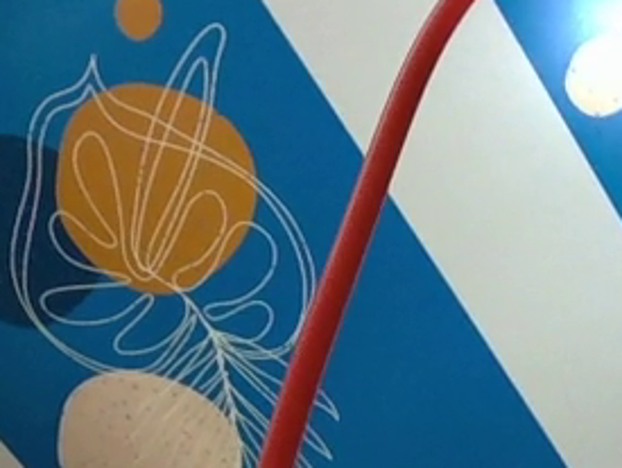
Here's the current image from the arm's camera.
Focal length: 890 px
How far is the spot at x=559, y=5 from me, looking through this camera?
Answer: 59.9 cm
Can you estimate how far the spot at x=157, y=186 is from the spot at x=512, y=401?
Answer: 31.9 cm
Say the depth of the spot at x=358, y=367.
Answer: 70.1 cm
